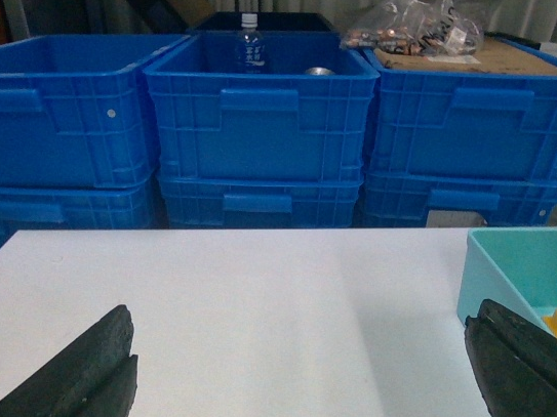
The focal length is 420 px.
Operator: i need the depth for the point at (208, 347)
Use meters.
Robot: About 0.407 m.
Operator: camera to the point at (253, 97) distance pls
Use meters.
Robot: About 0.542 m.
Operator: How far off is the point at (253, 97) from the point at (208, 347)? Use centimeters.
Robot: About 31.6 cm.
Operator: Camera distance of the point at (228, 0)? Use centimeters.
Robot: About 184.5 cm.
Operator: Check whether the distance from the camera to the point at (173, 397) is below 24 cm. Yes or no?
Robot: No.
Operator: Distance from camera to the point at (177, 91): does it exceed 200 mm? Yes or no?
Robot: Yes.
